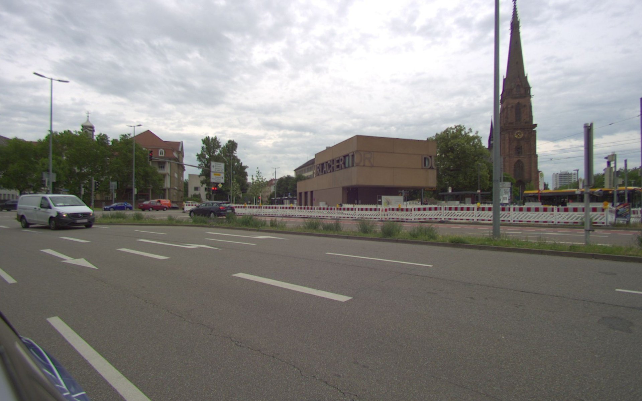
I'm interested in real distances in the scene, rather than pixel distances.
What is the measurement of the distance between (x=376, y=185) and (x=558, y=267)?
25596mm

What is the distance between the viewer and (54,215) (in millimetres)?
17791

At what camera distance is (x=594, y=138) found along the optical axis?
873cm

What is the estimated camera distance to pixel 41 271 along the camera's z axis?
737cm

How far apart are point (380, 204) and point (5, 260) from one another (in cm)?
3130

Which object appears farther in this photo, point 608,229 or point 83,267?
point 608,229

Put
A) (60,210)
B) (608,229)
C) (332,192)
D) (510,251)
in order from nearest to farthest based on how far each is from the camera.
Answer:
(510,251)
(608,229)
(60,210)
(332,192)

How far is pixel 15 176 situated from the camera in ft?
258

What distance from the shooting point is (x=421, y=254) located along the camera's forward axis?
8.67 meters

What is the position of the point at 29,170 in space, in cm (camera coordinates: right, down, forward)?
(-6835, -678, 7958)

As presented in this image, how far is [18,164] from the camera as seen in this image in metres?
79.4

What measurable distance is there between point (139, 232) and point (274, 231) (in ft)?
22.1

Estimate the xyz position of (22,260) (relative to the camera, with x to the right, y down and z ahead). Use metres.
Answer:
(-7.87, 1.59, 8.93)

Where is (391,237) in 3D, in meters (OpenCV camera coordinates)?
(2.60, 1.28, 11.45)

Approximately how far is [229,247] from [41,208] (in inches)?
557

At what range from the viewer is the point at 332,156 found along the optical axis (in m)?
37.6

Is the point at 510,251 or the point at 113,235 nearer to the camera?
the point at 510,251

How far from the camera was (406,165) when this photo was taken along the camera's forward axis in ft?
109

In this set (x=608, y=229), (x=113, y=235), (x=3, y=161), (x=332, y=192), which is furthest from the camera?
(x=3, y=161)

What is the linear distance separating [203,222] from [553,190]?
38.5m

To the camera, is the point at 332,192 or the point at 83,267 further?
the point at 332,192

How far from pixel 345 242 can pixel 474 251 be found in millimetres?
4141

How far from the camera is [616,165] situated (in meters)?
21.7
